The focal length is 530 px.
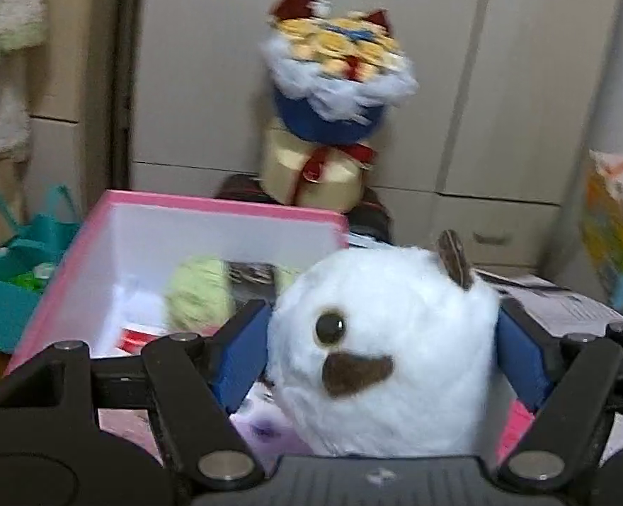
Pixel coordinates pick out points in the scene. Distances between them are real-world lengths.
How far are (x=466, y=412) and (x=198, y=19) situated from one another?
3.332ft

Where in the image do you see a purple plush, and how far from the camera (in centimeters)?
(266, 425), 31.4 centimeters

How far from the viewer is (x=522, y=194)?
1.227 m

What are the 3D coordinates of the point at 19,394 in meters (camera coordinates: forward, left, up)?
(0.082, 0.053, -0.026)

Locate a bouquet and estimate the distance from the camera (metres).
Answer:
(337, 71), 0.785 metres

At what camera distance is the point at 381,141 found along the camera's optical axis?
3.715 ft

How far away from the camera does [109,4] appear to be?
1.117 meters

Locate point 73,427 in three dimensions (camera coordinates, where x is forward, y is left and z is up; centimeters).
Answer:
(6.9, 3.5, -2.6)

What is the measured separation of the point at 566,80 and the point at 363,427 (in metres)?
1.191

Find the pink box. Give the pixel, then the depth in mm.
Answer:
[174,213], 443 mm

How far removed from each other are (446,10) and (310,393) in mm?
1042

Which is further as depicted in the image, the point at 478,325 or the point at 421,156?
the point at 421,156

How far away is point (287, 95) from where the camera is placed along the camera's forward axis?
81.4cm

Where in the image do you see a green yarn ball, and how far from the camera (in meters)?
[199,291], 0.404 meters

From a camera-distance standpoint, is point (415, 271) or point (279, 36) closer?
point (415, 271)

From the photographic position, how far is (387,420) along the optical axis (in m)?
0.126

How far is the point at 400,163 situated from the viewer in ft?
3.809

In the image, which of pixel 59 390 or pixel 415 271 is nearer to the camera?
pixel 59 390

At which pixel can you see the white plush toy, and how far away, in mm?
[386,354], 131 mm

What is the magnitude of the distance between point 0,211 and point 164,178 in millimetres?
398

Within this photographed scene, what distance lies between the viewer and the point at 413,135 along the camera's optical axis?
112.9cm

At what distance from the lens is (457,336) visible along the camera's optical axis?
13.0cm
